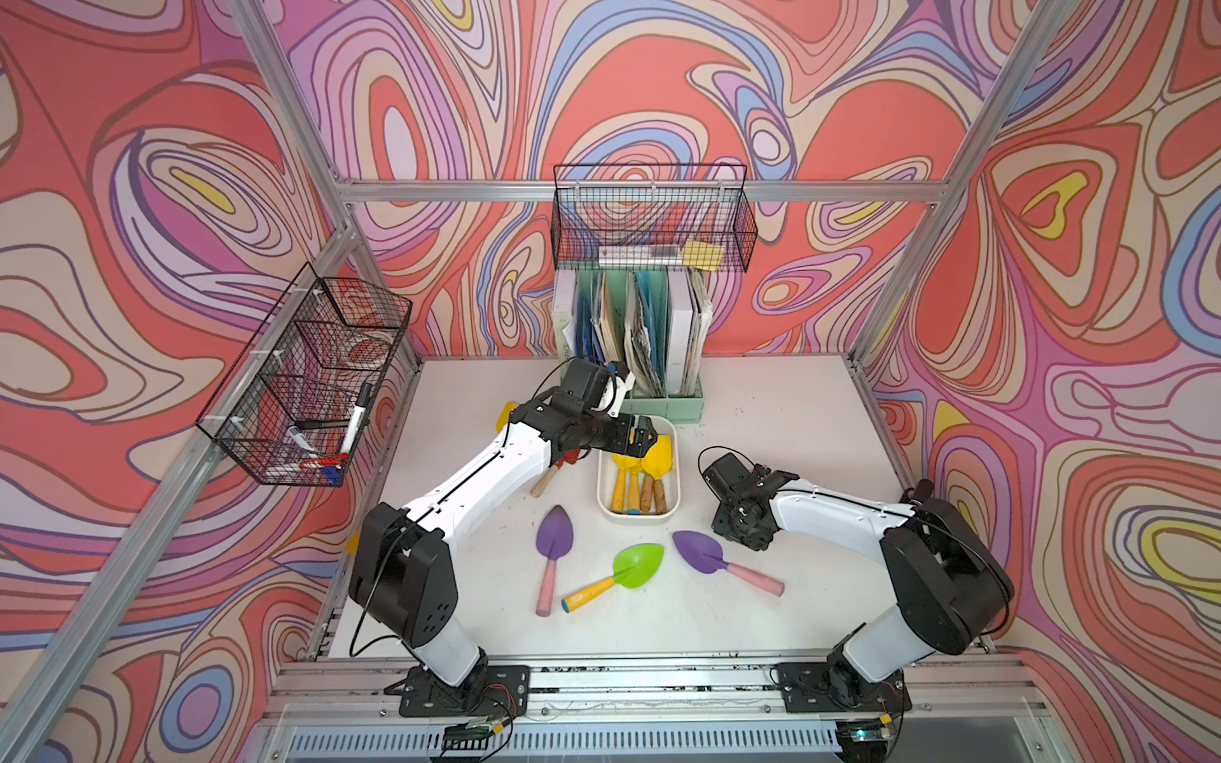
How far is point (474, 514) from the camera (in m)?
0.493
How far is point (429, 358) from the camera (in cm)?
126.2
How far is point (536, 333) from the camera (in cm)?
121.6
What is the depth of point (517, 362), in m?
1.249
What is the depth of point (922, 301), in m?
1.033
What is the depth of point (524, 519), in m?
0.946
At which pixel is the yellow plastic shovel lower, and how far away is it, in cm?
(618, 493), 96.0 cm
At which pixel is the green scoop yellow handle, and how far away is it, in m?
(634, 567), 0.880 m
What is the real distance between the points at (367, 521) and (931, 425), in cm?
105.7
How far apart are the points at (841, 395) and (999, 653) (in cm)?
58.1
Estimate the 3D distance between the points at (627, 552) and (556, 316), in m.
0.487
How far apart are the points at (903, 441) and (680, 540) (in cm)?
60.5
